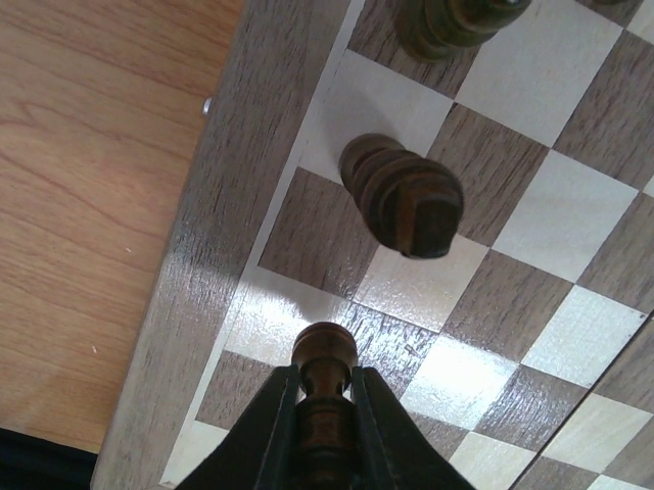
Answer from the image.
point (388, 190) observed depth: 2.4 in.
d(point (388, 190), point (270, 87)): 2.1 in.
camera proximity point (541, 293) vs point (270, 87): Point (270, 87).
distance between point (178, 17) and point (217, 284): 3.0 in.
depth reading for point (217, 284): 4.6 in.
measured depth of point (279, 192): 4.2 in.
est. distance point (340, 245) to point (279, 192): 0.9 in.
